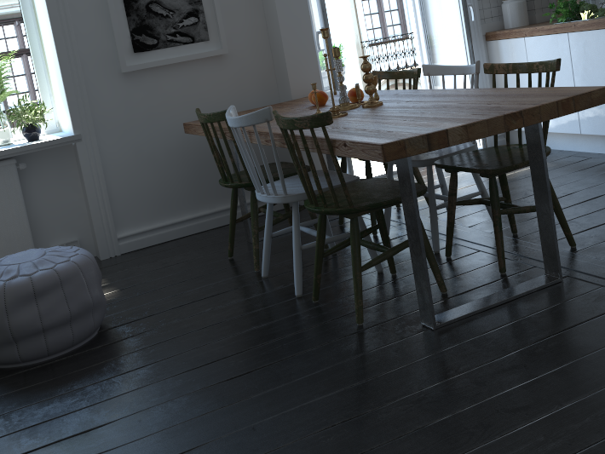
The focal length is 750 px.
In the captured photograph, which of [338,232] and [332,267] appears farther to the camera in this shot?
[338,232]

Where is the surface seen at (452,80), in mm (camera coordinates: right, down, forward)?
(3186, -3115, 15855)

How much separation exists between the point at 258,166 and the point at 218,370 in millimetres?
945

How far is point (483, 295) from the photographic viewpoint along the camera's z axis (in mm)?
2986

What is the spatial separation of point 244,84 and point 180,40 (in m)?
0.50

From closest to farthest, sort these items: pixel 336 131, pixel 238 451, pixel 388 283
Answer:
pixel 238 451
pixel 336 131
pixel 388 283

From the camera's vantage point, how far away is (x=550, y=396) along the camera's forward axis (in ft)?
7.24

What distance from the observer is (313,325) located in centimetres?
299

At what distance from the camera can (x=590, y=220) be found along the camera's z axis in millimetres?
3667

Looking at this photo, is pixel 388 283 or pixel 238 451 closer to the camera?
pixel 238 451

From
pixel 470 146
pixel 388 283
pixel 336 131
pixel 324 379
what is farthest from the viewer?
pixel 470 146

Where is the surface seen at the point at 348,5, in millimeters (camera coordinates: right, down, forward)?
(901, -4246, 14080)

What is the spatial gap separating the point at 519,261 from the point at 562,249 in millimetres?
219

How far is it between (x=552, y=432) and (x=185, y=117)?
3153mm

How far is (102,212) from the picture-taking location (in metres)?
4.46

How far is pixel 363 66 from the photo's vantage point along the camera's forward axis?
11.6 ft

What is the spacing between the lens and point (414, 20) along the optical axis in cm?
582

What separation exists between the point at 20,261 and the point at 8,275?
0.13m

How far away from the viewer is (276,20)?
459 centimetres

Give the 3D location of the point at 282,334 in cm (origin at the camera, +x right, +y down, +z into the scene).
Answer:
(-8, 41, 295)

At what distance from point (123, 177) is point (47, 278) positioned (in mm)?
1546

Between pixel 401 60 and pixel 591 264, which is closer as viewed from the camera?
pixel 591 264

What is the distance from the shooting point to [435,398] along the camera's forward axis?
230cm
